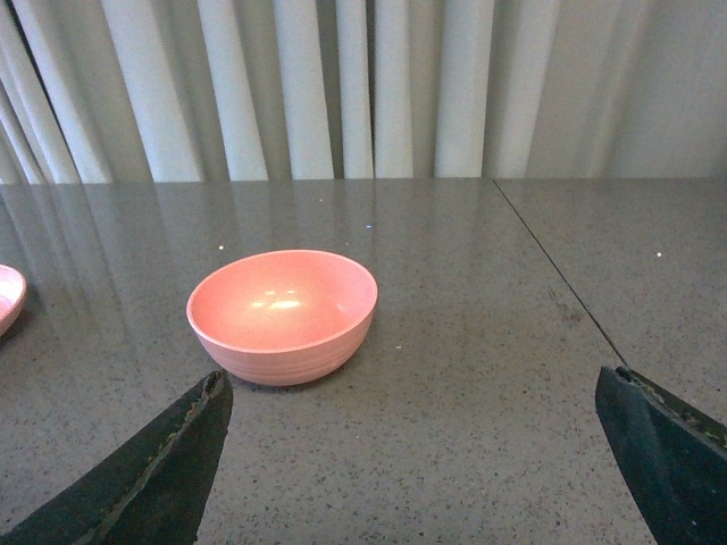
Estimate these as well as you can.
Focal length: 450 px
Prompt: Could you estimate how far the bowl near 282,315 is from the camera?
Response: I'd estimate 39.5 cm.

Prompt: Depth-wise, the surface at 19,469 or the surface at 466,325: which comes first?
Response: The surface at 19,469 is the nearer one.

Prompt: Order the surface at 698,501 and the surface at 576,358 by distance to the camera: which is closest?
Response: I'd say the surface at 698,501.

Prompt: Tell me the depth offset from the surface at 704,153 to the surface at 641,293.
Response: About -29.0 cm.

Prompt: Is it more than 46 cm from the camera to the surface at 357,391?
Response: No.

